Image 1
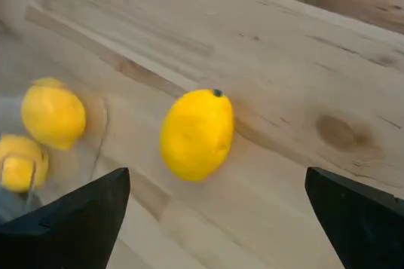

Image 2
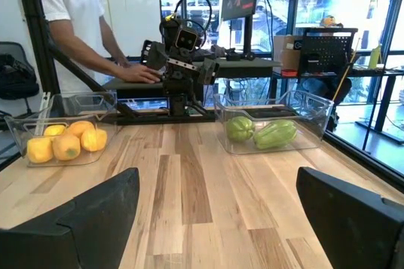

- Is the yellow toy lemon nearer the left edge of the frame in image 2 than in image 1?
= yes
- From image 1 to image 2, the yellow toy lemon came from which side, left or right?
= right
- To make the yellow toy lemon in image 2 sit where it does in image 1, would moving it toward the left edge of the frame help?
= no
